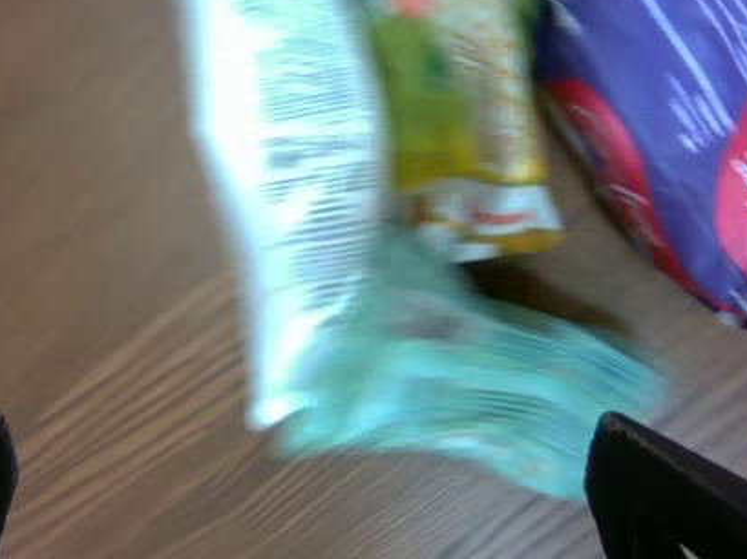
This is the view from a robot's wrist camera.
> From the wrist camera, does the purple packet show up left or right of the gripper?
Right.
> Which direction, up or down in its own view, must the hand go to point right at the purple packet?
Up.
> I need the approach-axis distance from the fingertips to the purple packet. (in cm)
Approximately 11 cm.
